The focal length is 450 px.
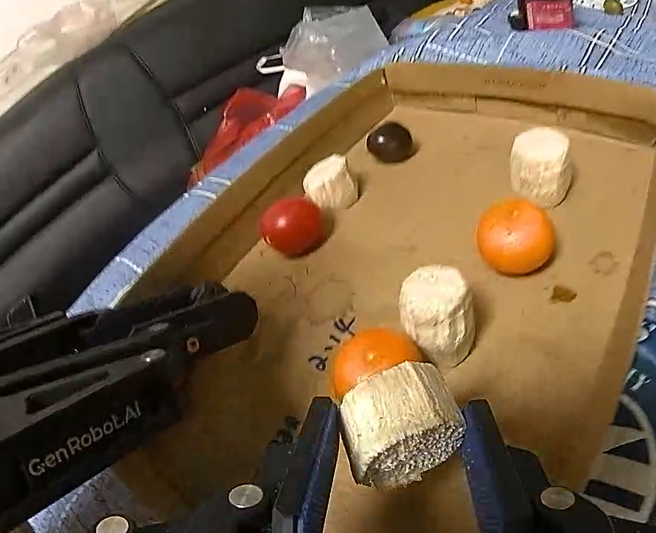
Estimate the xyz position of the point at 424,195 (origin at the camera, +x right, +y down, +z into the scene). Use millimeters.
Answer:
(52, -40, 242)

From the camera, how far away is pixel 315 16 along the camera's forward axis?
2.632 ft

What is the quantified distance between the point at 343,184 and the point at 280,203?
38 mm

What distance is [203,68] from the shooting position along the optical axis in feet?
3.19

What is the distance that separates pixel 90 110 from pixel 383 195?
3.041ft

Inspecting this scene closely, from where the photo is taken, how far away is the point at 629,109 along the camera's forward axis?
21.0 cm

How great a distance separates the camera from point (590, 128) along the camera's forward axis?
23.7 cm

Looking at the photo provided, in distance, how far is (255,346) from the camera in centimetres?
20.5

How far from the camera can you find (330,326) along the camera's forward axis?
19.8 cm

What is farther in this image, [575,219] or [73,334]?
[575,219]

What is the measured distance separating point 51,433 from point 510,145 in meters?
0.27

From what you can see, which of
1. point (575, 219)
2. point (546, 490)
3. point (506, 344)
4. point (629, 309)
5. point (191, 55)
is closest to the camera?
point (546, 490)

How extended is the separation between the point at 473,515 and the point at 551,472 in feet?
0.10

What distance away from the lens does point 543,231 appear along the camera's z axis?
0.554 ft

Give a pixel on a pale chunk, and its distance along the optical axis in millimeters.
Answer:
(403, 424), 100 millimeters

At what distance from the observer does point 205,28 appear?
0.96 metres

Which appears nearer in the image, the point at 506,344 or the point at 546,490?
the point at 546,490

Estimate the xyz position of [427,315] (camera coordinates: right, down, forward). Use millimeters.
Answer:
(34, 17, 150)
